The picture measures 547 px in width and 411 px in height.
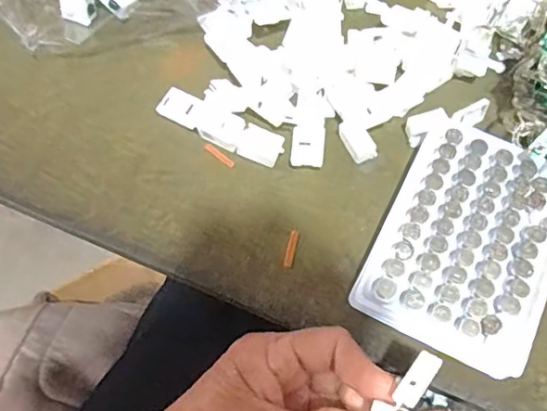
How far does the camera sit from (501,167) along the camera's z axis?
0.312m

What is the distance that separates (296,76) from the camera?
35.0 centimetres

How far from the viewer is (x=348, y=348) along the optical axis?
0.856 feet

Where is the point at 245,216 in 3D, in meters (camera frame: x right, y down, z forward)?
(-0.016, 0.007, 0.327)

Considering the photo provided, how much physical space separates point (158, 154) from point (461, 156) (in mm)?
186

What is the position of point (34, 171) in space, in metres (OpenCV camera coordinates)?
(-0.141, -0.020, 0.338)

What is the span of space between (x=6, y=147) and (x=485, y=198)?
287 millimetres

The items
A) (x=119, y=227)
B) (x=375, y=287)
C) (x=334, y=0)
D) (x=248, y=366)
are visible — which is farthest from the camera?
(x=334, y=0)

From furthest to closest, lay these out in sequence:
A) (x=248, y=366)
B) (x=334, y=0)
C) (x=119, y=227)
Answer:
1. (x=334, y=0)
2. (x=119, y=227)
3. (x=248, y=366)

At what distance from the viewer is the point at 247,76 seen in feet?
1.154

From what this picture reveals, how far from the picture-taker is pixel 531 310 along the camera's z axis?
274mm

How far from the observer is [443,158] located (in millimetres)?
314

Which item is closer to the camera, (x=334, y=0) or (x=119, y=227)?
(x=119, y=227)

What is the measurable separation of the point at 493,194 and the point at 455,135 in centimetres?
4.2

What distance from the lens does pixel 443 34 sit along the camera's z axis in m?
0.362

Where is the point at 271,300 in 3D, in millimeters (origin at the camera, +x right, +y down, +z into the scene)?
(-1, 54, 309)

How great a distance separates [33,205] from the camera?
0.331 metres

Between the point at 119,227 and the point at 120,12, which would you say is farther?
the point at 120,12

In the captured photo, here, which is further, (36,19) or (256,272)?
(36,19)

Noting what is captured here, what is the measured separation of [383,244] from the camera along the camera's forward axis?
30.1 cm

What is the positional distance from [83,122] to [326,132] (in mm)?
154

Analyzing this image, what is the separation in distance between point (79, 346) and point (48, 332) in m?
0.045

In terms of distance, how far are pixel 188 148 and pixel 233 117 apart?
34 millimetres
